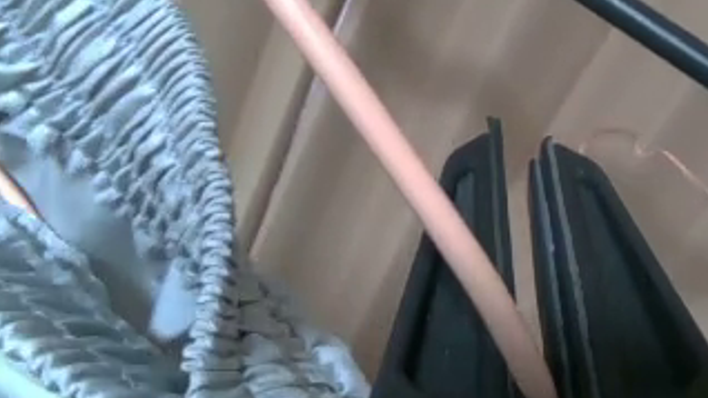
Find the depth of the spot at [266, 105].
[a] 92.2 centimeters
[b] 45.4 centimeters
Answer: a
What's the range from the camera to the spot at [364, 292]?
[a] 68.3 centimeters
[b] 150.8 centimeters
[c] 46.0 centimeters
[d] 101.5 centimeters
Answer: d
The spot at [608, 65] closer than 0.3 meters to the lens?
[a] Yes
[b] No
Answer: b
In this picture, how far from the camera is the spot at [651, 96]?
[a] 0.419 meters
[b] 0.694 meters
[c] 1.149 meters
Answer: b
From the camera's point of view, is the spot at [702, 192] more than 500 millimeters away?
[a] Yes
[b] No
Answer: a
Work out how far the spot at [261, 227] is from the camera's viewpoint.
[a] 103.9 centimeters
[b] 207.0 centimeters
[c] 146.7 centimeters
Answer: a
